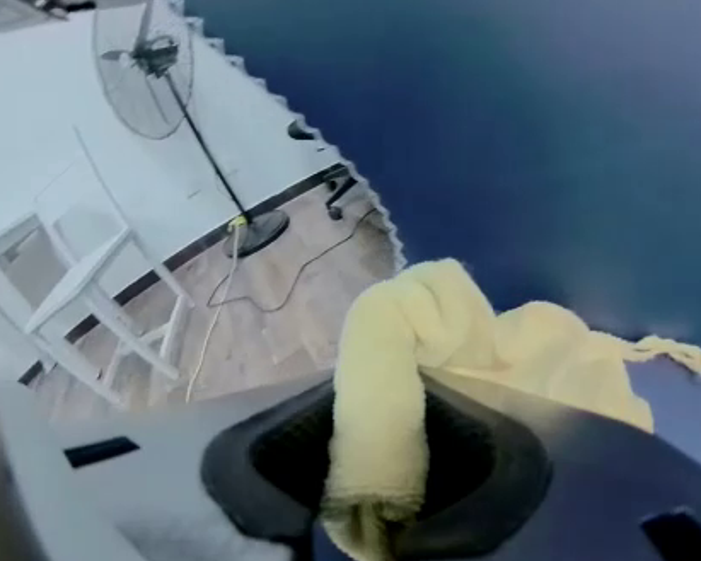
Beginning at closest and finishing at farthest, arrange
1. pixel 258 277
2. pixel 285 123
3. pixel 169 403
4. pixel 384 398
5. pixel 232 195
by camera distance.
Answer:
1. pixel 384 398
2. pixel 169 403
3. pixel 258 277
4. pixel 232 195
5. pixel 285 123

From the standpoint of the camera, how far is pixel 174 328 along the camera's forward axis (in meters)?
0.969

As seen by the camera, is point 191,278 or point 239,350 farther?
point 191,278

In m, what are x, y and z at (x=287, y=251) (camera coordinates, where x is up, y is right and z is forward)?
(0.128, -0.290, 1.170)

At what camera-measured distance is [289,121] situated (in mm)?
1393

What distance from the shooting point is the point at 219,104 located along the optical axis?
3.875 ft

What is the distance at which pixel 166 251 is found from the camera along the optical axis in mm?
1428

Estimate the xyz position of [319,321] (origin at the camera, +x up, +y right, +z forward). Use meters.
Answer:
(-0.126, -0.094, 0.800)

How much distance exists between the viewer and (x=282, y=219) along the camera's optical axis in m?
1.358

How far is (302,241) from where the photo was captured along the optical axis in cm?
118.4

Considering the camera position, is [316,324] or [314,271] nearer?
[316,324]

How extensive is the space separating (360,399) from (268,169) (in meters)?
1.671

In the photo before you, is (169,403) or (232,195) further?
(232,195)

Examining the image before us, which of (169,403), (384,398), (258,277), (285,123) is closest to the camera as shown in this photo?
(384,398)

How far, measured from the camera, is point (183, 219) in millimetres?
1392

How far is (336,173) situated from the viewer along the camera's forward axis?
4.568 ft

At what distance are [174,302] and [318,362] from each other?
955 millimetres

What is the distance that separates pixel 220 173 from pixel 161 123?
0.471 metres

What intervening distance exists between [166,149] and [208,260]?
2.166ft

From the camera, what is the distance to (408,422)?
0.083 m

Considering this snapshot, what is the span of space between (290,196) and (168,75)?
0.994 metres

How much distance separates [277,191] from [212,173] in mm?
416

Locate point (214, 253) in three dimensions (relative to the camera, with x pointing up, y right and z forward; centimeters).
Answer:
(14.0, -80.0, 144.3)
